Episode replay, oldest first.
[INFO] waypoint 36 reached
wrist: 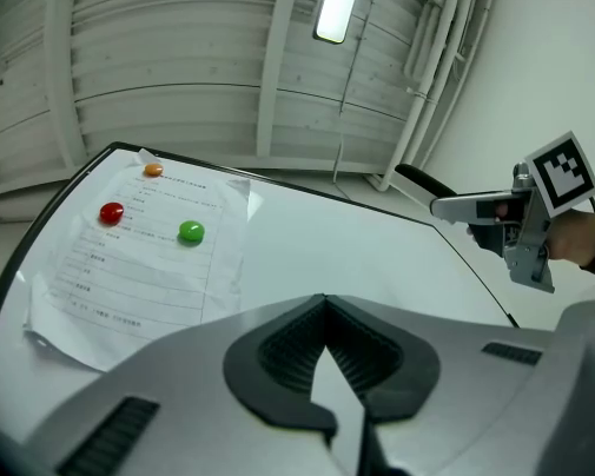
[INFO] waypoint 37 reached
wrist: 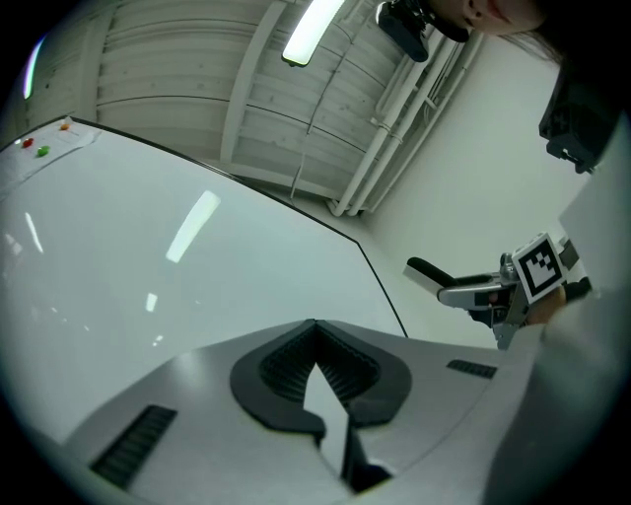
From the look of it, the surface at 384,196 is 156 centimetres from the camera.
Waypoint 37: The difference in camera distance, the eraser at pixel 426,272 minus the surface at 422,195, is -97 centimetres.
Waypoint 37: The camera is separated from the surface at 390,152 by 115 centimetres.
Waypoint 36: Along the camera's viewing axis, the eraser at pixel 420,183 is 19 centimetres out.
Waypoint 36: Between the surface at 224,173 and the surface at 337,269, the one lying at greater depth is the surface at 224,173.
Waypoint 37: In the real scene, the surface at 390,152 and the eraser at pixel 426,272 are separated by 142 centimetres, point to point.
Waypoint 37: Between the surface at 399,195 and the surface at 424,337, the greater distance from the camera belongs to the surface at 399,195.
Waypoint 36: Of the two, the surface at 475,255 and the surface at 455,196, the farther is the surface at 475,255.
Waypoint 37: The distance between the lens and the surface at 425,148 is 113 centimetres.
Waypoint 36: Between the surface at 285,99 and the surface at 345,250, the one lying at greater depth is the surface at 285,99.
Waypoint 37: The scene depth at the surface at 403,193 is 137 centimetres.
